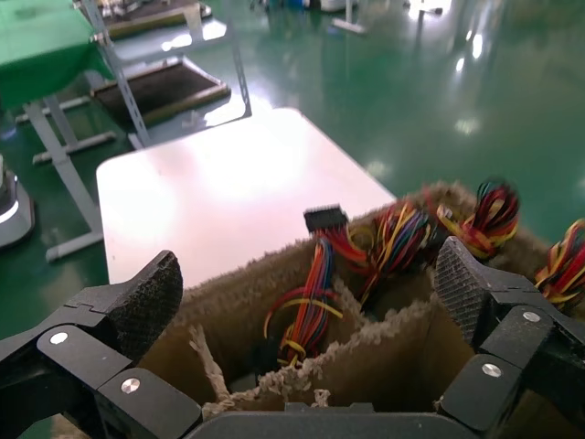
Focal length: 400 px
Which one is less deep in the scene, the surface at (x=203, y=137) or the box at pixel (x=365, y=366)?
the box at pixel (x=365, y=366)
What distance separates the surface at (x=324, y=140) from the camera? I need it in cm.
103.6cm
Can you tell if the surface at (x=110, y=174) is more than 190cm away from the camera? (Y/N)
N
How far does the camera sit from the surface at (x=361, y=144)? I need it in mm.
2354mm
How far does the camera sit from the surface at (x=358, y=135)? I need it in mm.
2423mm
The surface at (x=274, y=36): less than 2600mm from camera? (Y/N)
N
